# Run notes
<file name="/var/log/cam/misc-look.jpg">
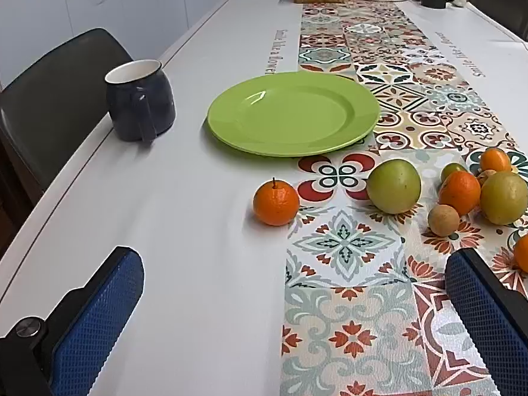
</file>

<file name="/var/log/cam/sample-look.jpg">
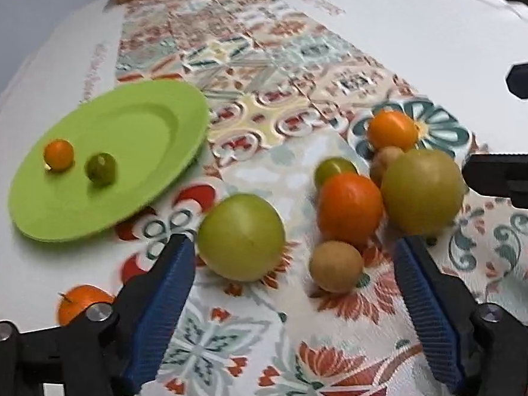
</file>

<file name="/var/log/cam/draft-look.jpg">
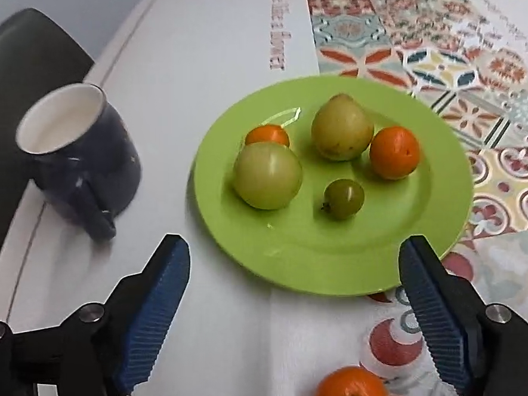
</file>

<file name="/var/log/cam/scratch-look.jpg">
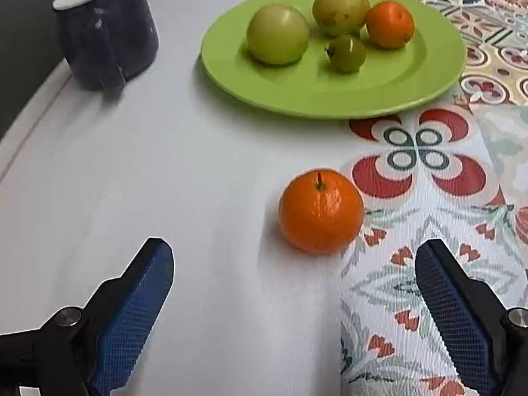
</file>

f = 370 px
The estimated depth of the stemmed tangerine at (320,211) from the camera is 158 mm.
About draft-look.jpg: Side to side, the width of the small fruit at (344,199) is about 31 mm.
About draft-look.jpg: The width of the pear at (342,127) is 50 mm.
